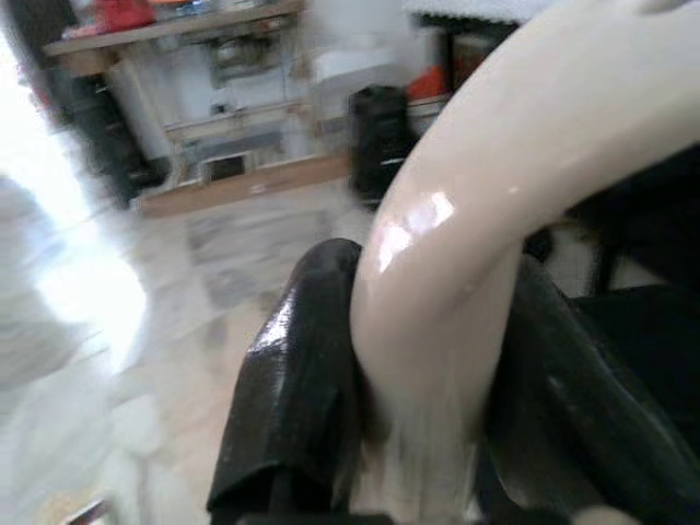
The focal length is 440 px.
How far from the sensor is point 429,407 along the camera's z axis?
64 millimetres

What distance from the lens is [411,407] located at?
6.5 cm

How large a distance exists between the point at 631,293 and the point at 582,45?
3.188 ft

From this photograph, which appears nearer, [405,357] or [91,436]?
[405,357]

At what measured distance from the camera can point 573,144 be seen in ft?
0.208

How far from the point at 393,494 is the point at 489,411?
0.024 meters

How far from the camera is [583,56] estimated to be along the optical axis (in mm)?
63

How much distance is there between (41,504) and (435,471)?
3.729 ft

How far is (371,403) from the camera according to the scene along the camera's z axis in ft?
0.220

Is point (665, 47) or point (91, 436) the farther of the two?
point (91, 436)

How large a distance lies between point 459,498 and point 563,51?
76mm

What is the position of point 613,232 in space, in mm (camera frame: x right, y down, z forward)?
(517, -46, 877)

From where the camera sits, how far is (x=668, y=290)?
2.869 ft

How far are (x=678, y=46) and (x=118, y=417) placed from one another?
3.965 feet

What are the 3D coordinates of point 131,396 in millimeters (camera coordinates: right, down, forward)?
(-533, 342, 1078)

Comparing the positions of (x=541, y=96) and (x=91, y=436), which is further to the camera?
(x=91, y=436)

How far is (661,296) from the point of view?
0.868m

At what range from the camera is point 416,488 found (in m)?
0.076

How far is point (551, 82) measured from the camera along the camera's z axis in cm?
6.6

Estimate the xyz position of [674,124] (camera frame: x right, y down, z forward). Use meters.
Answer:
(0.042, -0.017, 0.058)

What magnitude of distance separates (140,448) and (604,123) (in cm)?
111.0
